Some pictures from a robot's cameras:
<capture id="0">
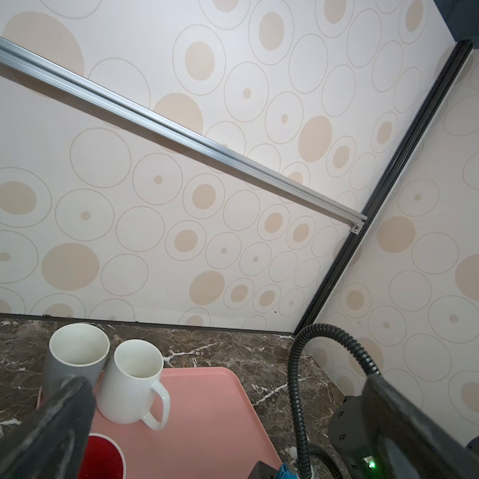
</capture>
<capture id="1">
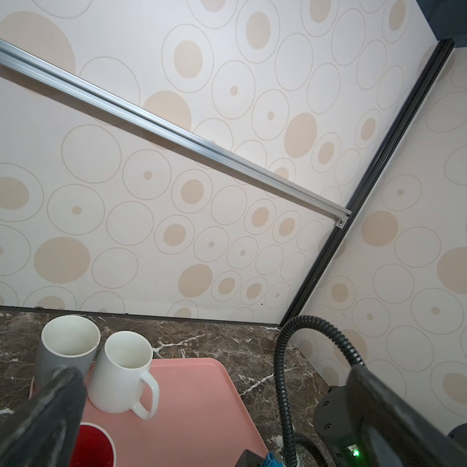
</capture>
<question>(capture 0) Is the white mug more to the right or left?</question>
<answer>left</answer>
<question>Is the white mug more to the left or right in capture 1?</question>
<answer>left</answer>
